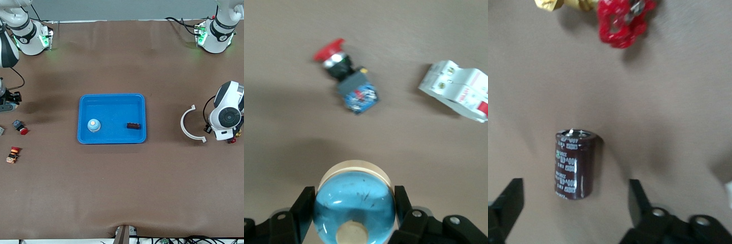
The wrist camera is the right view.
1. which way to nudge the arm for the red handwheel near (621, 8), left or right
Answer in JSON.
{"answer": "right"}
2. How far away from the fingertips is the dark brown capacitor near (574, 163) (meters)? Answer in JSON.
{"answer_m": 0.029}
